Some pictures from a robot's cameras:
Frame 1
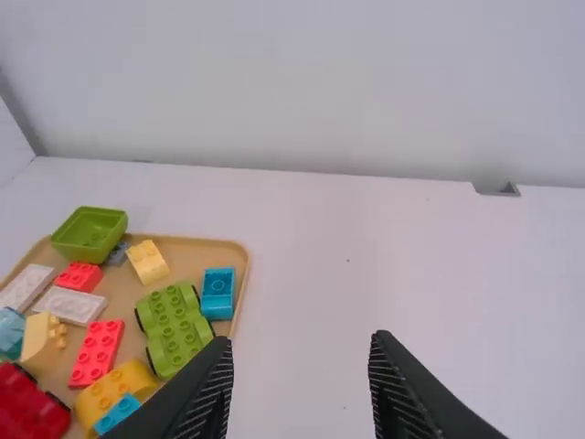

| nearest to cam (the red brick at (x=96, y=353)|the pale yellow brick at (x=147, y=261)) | The red brick. |
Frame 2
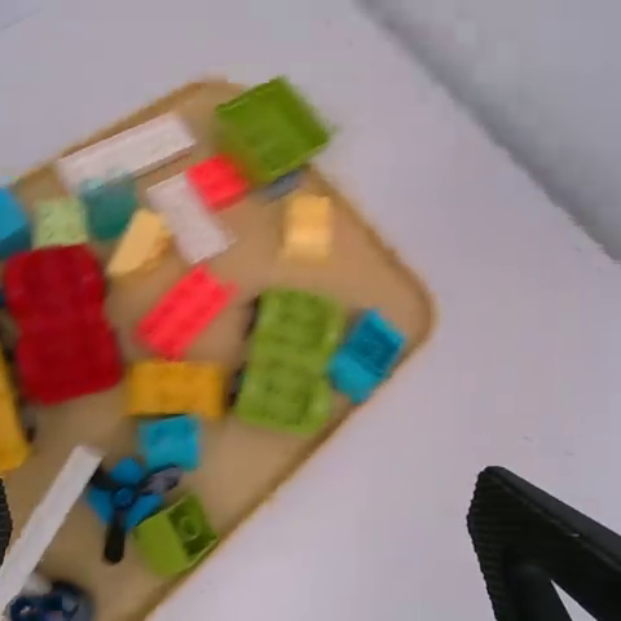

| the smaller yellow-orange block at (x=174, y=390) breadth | 3.2 cm. |
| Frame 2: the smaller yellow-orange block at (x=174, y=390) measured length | 6.1 cm. |
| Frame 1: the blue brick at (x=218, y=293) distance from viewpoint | 36.9 cm. |
